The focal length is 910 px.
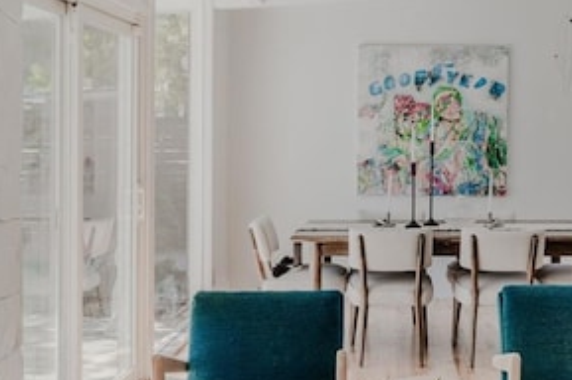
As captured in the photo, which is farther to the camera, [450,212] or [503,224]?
[450,212]

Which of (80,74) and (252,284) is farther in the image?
(252,284)

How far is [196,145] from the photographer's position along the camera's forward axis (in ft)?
21.9

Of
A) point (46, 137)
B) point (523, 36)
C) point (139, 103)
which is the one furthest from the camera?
point (523, 36)

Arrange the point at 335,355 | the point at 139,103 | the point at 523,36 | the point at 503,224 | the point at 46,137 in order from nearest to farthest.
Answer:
the point at 335,355, the point at 46,137, the point at 139,103, the point at 503,224, the point at 523,36

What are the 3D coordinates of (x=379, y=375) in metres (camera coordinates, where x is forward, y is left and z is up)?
(5.05, -0.52, -1.03)

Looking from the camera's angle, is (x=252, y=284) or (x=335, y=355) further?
(x=252, y=284)

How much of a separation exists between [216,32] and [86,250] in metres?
3.24

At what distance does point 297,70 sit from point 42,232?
156 inches

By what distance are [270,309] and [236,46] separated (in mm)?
4458

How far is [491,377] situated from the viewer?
4950mm

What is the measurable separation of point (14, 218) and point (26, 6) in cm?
100

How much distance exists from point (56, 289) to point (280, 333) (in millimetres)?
1135

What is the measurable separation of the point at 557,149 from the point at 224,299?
15.2ft

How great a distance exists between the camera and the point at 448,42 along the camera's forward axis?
7.30 metres

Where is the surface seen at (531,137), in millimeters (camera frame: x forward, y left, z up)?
(7227, -2002, 429)

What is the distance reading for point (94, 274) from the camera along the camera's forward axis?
168 inches

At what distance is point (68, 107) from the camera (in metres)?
3.95

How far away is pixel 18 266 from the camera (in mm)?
2974

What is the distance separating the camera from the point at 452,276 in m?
5.69

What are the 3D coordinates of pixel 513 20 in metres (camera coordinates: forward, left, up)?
(7.23, -1.86, 1.38)

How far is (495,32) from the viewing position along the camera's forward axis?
7.25 metres

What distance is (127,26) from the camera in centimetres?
459
